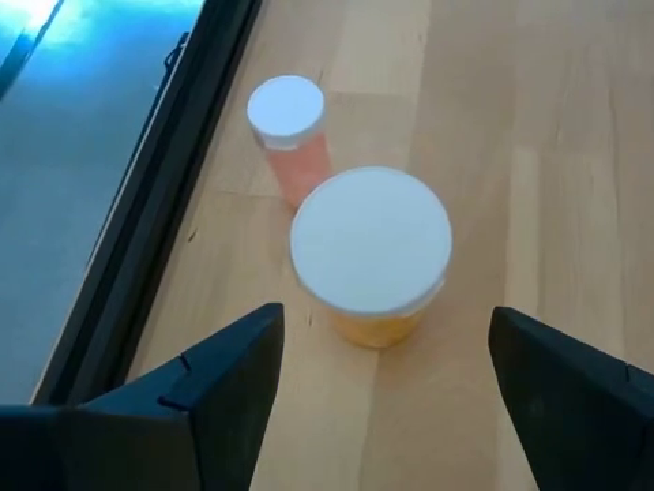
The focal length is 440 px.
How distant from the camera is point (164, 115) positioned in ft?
0.68

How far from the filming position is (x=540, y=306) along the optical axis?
172 mm

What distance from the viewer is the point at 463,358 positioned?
0.17 metres

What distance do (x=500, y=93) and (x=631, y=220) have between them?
0.282 ft

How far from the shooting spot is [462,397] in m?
0.16

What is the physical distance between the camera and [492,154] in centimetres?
20.3

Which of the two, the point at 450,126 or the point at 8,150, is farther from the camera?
the point at 8,150

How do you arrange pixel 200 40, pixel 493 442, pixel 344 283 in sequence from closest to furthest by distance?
pixel 344 283
pixel 493 442
pixel 200 40

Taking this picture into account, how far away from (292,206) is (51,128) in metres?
0.95

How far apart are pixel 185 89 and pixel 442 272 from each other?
0.531ft

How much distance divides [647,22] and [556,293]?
167 mm

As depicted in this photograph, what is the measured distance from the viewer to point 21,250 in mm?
829

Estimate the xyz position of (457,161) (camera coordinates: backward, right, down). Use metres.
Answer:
(-0.204, 0.061, -0.039)

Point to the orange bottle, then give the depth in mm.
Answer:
(371, 266), 117 mm

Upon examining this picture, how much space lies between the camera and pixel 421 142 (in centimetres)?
21.0

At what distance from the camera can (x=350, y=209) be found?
0.409 feet

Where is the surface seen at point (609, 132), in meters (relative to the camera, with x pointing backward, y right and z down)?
(-0.201, 0.133, -0.053)

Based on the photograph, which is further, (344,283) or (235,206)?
(235,206)
